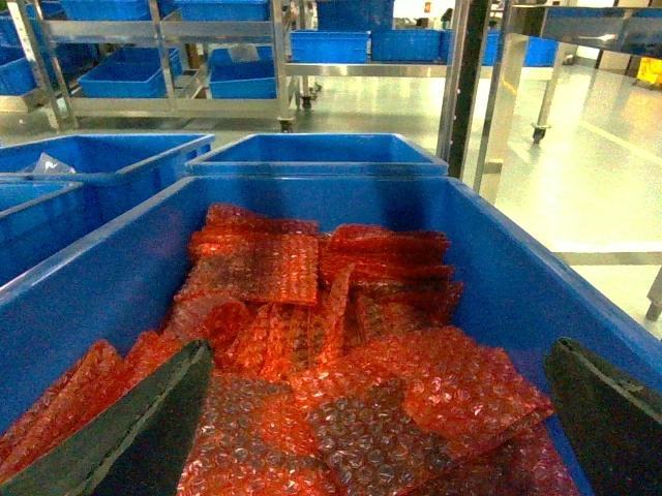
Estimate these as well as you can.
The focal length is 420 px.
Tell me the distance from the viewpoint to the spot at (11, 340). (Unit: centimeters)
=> Close to 22.9 centimeters.
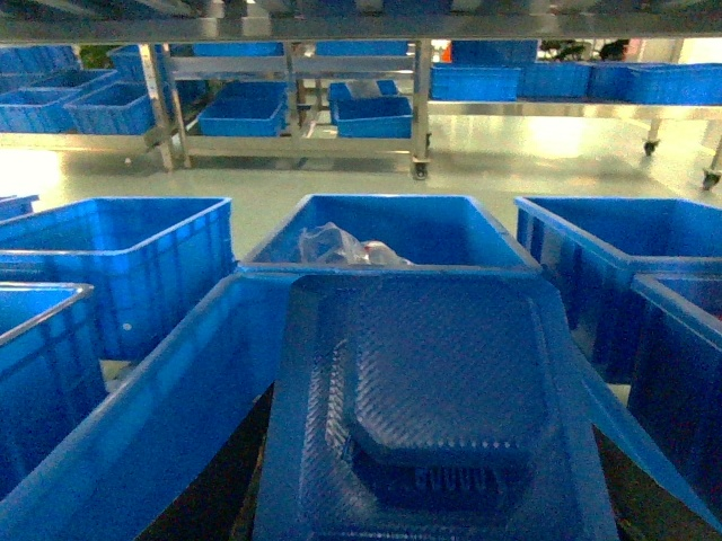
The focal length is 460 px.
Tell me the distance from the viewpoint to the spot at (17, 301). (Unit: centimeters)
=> Close to 47.6 centimeters.
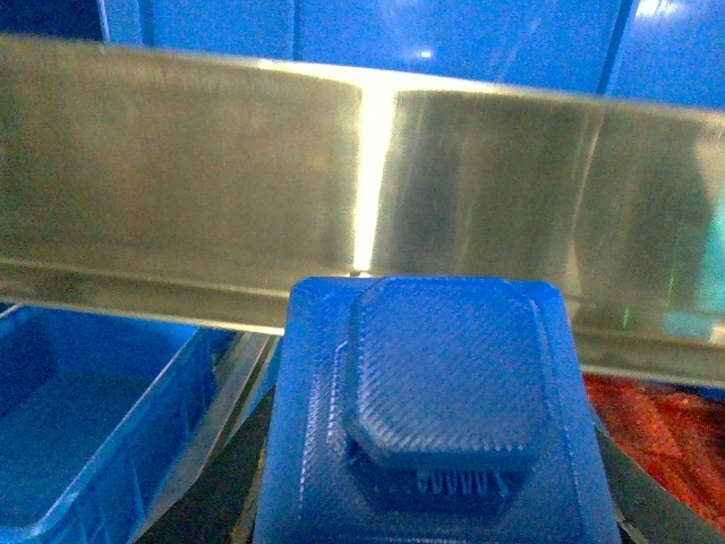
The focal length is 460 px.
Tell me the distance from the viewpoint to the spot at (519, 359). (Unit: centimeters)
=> Close to 6.6 centimeters.
